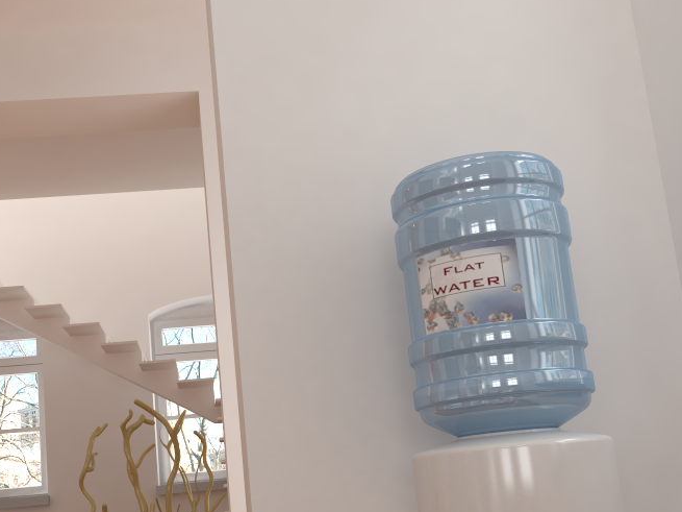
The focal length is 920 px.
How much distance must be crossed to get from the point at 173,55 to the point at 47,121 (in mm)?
815

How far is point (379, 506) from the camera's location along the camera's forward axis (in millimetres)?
2149

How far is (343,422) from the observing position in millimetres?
2187

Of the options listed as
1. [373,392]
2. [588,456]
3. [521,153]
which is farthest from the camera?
[373,392]

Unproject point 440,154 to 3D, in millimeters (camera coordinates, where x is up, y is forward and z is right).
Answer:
(256, 2397, 252)

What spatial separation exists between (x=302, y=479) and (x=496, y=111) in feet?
3.49

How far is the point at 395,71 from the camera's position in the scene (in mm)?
2440

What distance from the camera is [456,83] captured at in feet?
8.05

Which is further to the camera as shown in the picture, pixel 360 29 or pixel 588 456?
pixel 360 29

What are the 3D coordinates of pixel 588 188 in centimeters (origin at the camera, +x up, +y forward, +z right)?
(17, 243, 63)

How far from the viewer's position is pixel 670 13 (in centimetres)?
239

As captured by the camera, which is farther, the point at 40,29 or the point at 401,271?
the point at 40,29

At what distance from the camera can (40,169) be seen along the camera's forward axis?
6885mm

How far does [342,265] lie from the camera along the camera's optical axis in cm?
229

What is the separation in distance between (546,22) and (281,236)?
92 centimetres

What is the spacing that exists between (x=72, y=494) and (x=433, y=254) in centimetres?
699

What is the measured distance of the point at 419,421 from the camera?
2213 millimetres

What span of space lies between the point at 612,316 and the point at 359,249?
650 mm

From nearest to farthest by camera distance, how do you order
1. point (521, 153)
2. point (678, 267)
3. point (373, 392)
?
point (521, 153)
point (373, 392)
point (678, 267)

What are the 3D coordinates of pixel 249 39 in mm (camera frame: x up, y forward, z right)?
(558, 2409, -238)

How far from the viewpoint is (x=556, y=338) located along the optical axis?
6.10 feet

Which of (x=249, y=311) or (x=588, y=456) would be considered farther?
(x=249, y=311)

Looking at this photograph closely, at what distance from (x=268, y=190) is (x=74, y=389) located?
655 cm
